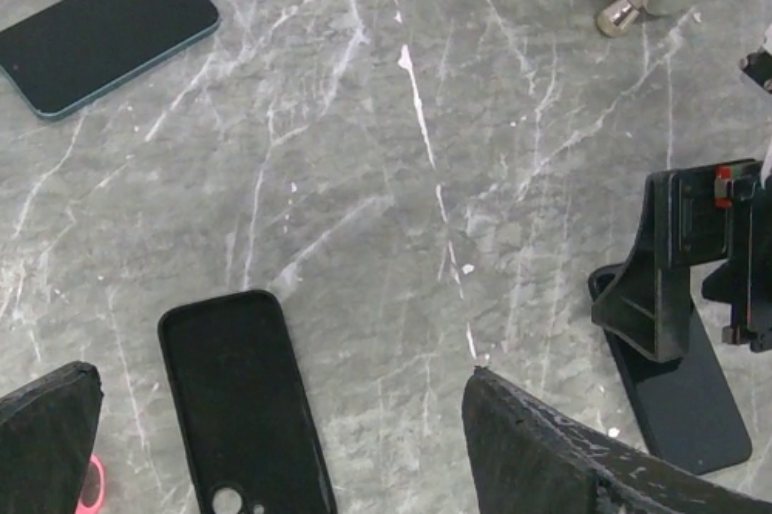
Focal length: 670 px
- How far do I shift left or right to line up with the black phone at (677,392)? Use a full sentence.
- Measured sideways from the fingers, the position of the black phone at (677,392) is 25 cm right.
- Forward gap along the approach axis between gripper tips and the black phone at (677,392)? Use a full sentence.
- Projected onto the approach axis, the distance from the fingertips to the black phone at (677,392) comes to 15 cm.
